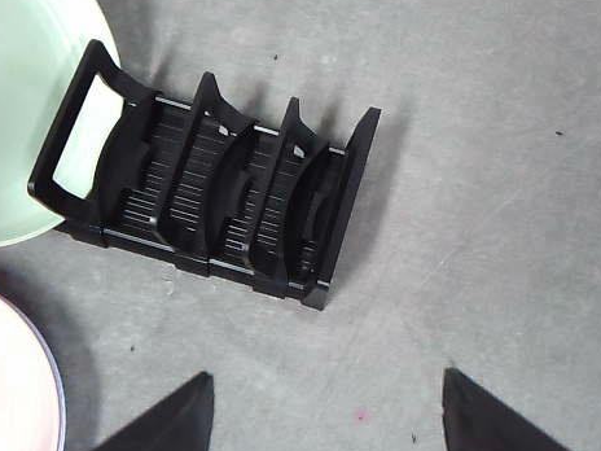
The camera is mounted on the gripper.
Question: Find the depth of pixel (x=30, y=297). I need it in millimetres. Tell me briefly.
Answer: Close to 401 millimetres.

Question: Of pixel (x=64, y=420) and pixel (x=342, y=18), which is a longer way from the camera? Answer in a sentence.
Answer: It's pixel (x=342, y=18).

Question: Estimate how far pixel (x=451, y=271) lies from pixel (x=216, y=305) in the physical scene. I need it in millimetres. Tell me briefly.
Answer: Estimated: 166 millimetres.

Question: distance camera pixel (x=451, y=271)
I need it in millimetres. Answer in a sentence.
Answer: It's about 409 millimetres away.

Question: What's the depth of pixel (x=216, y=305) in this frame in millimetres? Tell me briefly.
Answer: Somewhere near 401 millimetres.

